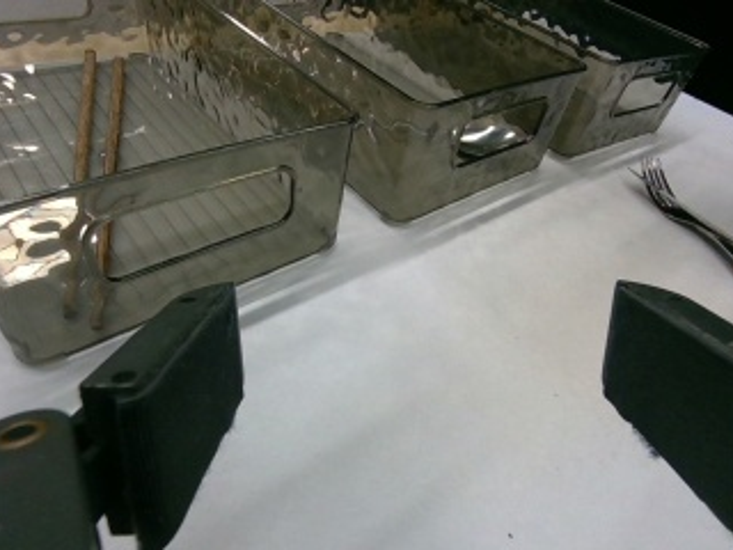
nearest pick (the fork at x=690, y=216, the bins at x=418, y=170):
the bins
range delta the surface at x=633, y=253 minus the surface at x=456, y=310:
0.06 m
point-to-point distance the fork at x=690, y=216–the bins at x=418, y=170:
0.21 m
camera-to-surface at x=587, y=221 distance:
0.33 m
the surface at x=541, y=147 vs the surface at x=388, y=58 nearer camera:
the surface at x=541, y=147
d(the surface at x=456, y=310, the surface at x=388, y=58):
0.30 m
